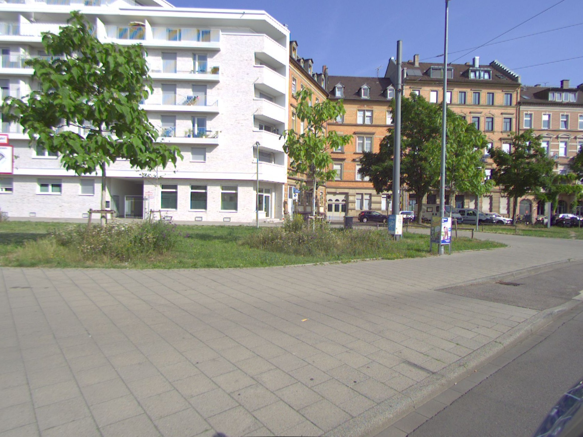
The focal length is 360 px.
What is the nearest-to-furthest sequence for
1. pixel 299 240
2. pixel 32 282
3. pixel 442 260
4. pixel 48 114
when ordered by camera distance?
pixel 32 282
pixel 48 114
pixel 442 260
pixel 299 240

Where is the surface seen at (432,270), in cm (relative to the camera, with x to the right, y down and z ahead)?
(344, 121, 894)

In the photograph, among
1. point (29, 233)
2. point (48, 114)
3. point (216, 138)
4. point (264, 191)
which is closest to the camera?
point (48, 114)

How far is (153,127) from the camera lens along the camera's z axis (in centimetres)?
986

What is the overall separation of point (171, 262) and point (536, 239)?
19.9 m

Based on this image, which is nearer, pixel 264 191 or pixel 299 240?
pixel 299 240

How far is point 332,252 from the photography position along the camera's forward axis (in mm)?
10216

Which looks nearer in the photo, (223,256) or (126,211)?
(223,256)

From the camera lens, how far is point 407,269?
8.82 m

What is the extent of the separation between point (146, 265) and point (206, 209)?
2596 cm

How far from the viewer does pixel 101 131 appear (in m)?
9.25

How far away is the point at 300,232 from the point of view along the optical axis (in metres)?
12.2

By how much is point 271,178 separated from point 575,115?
44.9 meters

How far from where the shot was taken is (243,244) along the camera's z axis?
12.6 metres

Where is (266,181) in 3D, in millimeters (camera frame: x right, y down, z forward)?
(-2454, -3498, 35337)

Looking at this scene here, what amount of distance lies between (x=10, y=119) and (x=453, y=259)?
41.3 ft

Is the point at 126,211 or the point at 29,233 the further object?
the point at 126,211

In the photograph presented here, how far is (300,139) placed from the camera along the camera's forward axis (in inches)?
462

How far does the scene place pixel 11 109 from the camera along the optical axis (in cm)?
879

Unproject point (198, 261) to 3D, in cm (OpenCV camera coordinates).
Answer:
(-222, 99, 854)

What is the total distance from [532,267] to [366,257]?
472 cm

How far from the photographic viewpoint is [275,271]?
768 centimetres

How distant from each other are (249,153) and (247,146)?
627mm
